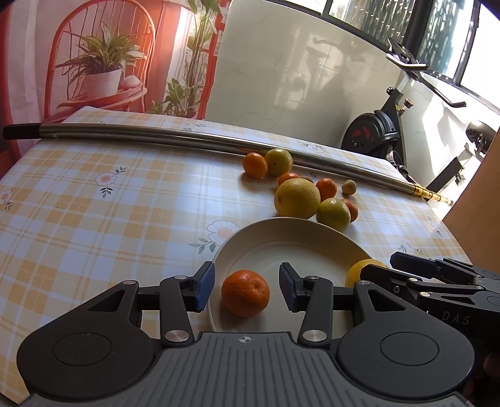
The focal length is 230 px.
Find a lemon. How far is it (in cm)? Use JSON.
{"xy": [297, 198], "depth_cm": 26.9}
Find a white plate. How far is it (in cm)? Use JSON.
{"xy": [313, 248], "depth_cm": 26.2}
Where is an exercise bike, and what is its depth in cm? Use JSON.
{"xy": [374, 135], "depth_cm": 115.9}
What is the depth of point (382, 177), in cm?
45.1
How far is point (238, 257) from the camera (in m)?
0.221
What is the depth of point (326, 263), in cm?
25.2
